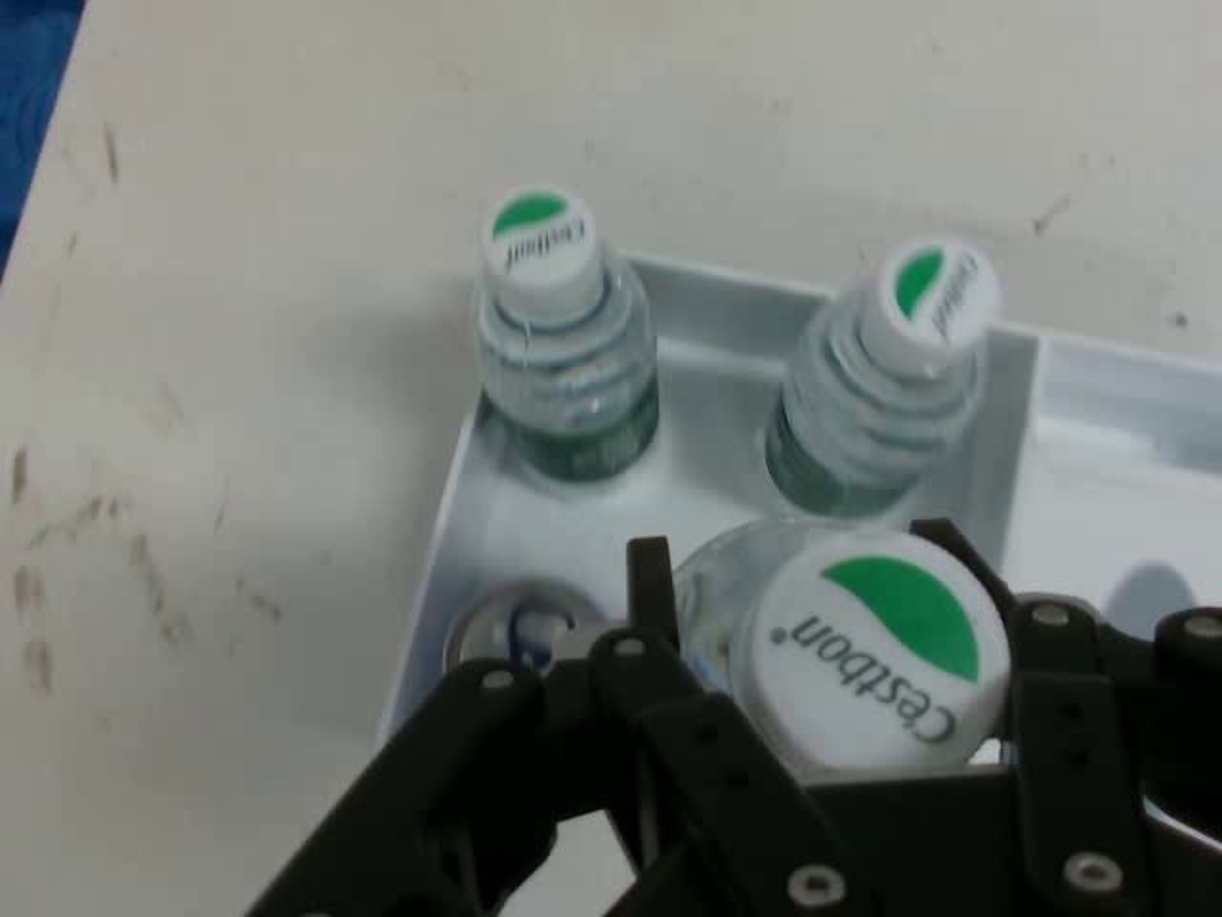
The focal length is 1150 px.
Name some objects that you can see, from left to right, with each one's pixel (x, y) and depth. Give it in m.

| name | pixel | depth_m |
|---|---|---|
| blue fabric | [37, 37] | 0.575 |
| white plastic tray | [1083, 467] | 0.400 |

